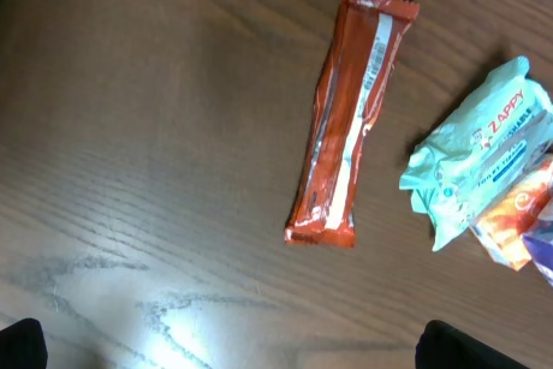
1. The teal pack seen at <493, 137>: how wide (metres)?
about 0.064 metres
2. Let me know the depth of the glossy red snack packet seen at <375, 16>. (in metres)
about 0.254 metres
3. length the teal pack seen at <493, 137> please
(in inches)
about 4.4 inches
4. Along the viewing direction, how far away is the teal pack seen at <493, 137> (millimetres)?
about 254 millimetres
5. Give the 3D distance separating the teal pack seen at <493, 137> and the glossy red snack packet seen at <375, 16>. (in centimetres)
about 11.1 centimetres
